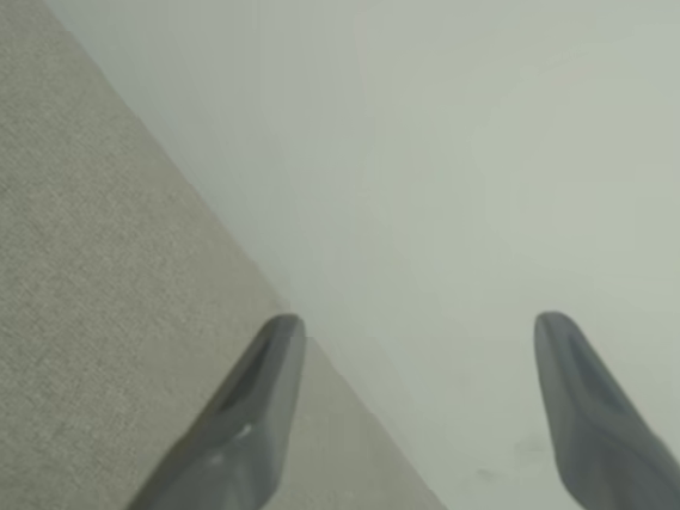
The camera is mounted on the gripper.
Estimate how far from the lens the point at (507, 124) is. Answer in meters. Answer in JSON.

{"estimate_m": 0.589}

Which has the larger distance to the camera, the point at (388, 426) or the point at (379, 275)? Answer in JSON.

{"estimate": "point at (388, 426)"}

Is the point at (579, 288) nearer the camera than the point at (636, 1) is? Answer in JSON.

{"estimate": false}

The point at (595, 159) and the point at (123, 275): which of them is farther from the lens? Answer in JSON.

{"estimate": "point at (595, 159)"}

